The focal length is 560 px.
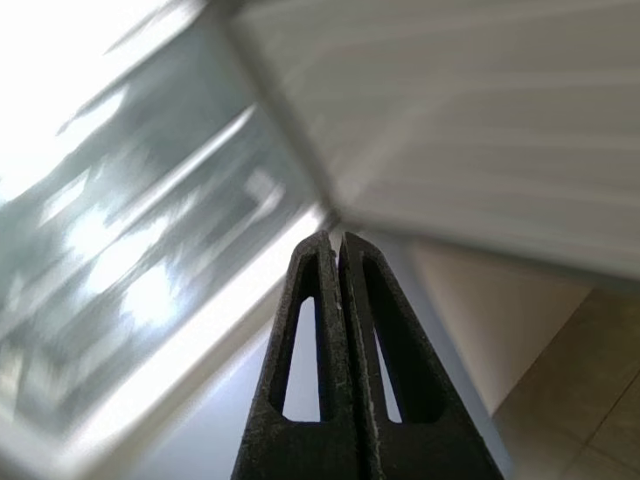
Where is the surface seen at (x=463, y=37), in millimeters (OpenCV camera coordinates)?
(101, -144, 415)

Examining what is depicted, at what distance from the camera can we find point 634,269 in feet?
1.48

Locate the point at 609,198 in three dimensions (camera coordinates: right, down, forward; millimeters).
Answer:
(208, -29, 420)

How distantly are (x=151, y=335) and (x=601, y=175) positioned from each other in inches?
22.95

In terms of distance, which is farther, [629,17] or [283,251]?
[283,251]

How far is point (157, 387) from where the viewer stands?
29.46 inches

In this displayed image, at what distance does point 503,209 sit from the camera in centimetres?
52.4

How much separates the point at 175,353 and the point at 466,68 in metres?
0.53

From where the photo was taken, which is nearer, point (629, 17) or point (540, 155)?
point (629, 17)

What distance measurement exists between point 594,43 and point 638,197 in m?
0.12

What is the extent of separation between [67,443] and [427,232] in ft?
1.71

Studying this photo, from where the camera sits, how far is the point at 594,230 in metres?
0.46

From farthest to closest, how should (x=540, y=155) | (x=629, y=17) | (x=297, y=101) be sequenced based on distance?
(x=297, y=101)
(x=540, y=155)
(x=629, y=17)

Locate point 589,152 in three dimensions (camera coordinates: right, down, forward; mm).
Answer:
(186, -60, 404)

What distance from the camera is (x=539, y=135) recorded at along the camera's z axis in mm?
428

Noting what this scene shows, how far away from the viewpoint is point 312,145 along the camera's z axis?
725mm

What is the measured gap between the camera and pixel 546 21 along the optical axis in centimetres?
35.6

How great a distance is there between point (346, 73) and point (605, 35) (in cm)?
26.5

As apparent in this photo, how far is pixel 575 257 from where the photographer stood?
0.49 meters

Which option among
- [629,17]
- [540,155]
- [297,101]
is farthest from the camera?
[297,101]

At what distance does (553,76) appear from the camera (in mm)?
382

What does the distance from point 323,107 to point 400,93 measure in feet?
0.46
